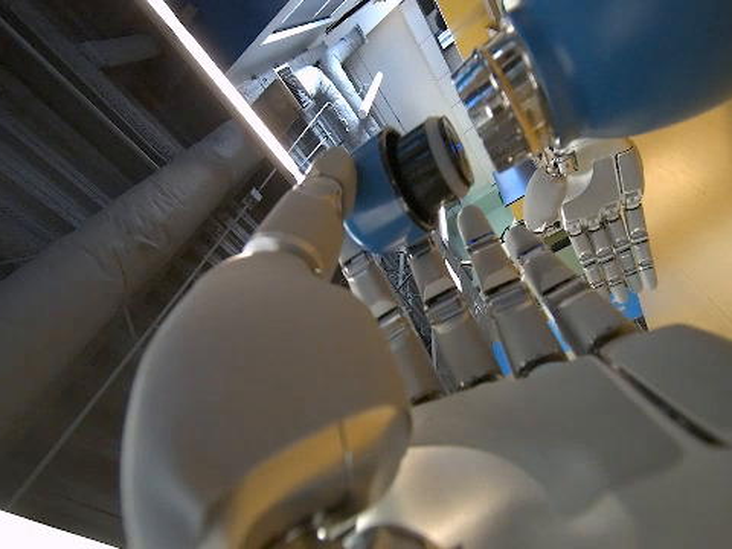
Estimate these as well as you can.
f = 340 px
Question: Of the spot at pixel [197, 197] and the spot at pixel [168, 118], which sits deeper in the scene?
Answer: the spot at pixel [168, 118]

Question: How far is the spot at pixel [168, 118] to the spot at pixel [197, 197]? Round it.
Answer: about 1.7 meters

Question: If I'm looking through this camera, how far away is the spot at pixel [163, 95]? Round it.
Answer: about 3.6 meters

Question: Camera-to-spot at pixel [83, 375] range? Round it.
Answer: about 2.3 meters

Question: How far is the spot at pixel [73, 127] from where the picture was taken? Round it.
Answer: about 2.8 meters

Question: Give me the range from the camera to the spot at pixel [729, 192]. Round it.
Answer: about 0.4 meters

